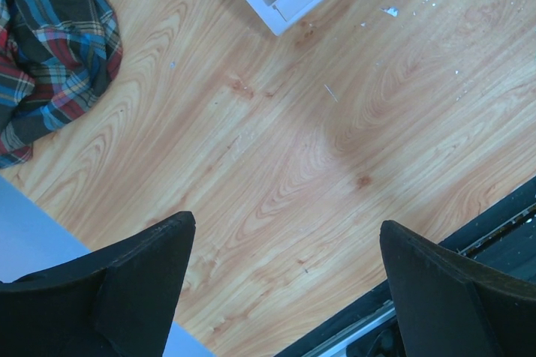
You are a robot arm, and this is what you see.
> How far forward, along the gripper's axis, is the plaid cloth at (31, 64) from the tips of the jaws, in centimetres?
Roughly 24.7 cm
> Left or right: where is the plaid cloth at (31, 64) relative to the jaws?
Left
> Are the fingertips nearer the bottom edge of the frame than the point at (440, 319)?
No
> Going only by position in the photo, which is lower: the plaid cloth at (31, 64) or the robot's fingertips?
The robot's fingertips
